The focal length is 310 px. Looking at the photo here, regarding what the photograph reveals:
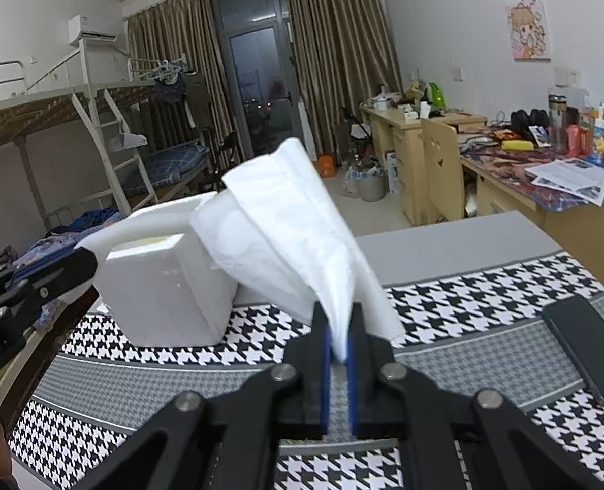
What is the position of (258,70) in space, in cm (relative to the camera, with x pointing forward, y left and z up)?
(346.5, 59.5, 217.7)

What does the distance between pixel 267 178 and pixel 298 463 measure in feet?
0.827

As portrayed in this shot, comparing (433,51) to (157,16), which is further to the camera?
(157,16)

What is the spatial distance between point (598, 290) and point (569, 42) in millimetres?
1111

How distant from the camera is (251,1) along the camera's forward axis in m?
3.017

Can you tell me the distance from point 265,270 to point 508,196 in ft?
2.694

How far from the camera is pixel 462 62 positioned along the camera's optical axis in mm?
1642

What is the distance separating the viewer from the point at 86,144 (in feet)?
8.401

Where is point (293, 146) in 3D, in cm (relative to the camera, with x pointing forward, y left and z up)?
(15.8, 0.5, 5.2)

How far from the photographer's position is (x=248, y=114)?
12.259 ft

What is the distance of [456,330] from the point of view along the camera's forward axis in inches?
13.05

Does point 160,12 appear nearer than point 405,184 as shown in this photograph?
No

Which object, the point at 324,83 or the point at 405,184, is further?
the point at 324,83

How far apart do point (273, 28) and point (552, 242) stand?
3959 millimetres

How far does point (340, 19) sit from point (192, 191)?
2.662m

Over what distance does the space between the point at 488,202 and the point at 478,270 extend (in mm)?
554

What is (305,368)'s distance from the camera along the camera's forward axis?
0.274 feet

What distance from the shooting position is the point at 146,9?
2869 mm

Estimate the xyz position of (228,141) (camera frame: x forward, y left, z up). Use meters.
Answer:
(2.741, 0.697, 0.950)

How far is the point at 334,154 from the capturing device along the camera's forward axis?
3.636 metres

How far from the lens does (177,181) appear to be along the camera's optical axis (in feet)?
9.680

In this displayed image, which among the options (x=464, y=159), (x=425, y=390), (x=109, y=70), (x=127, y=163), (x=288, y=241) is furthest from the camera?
(x=109, y=70)

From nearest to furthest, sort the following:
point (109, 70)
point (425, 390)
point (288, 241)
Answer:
1. point (425, 390)
2. point (288, 241)
3. point (109, 70)
